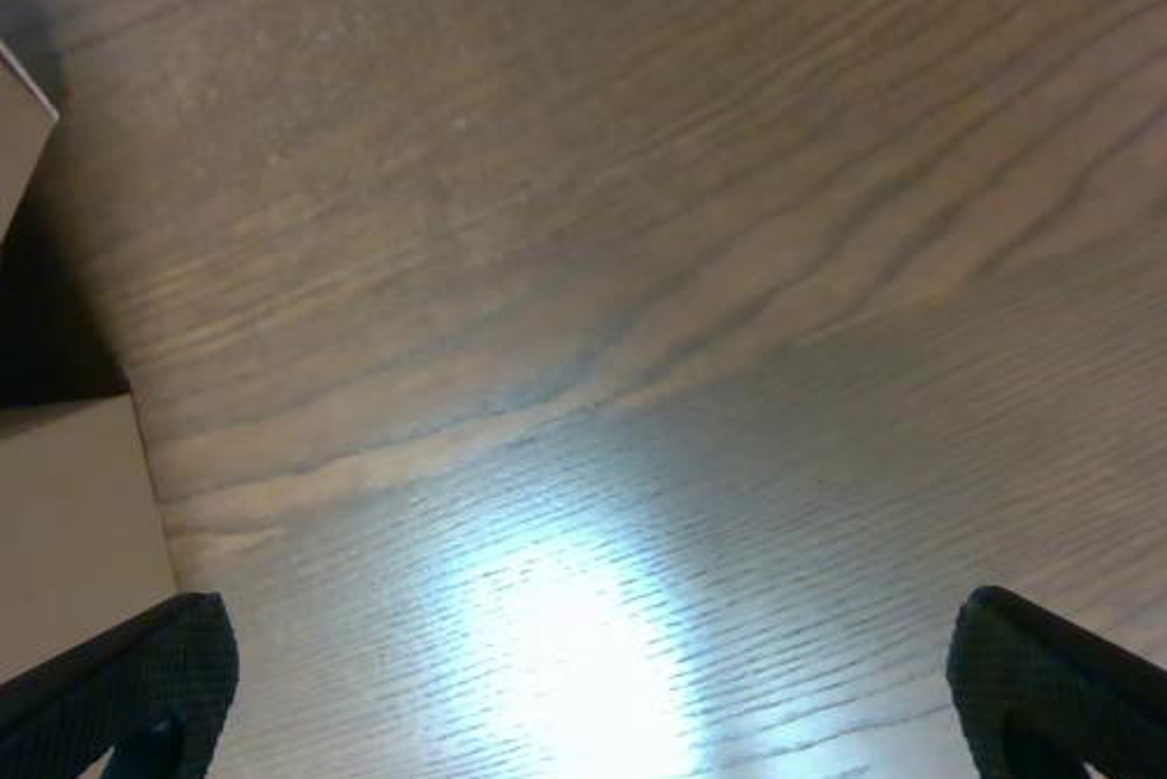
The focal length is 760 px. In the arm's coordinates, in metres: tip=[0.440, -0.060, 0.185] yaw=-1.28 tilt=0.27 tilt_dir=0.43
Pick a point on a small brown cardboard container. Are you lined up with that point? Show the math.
Small brown cardboard container: at (24, 517)
Where the gripper would land: (611, 381)
Gap right in the picture ≈ -0.182 m
Gap up in the picture ≈ -0.034 m
Picture right, in the arm's axes = (cos(yaw), sin(yaw)) = (cos(-1.28), sin(-1.28)) = (0.287, -0.958)
Picture up, in the arm's axes = (-sin(yaw), cos(yaw)) = (0.958, 0.287)
Move = gap right · picture right + gap up · picture up = -0.182 · (0.287, -0.958) + (-0.034) · (0.958, 0.287) = (-0.085, 0.165) m
New position = tip + move = (0.440, -0.060) + (-0.085, 0.165) = (0.355, 0.105) m
Length of the move = √((-0.085)² + 0.165²) = 0.186 m
Lined up (within 0.02 m)? 0.186 ≥ 0.02, so no
